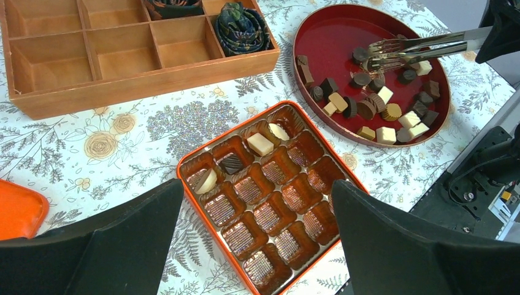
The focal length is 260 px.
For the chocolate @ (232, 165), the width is 2.6 centimeters.
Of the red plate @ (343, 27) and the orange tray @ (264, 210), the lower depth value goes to the orange tray.
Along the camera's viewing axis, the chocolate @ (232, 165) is 34.8 centimeters out.
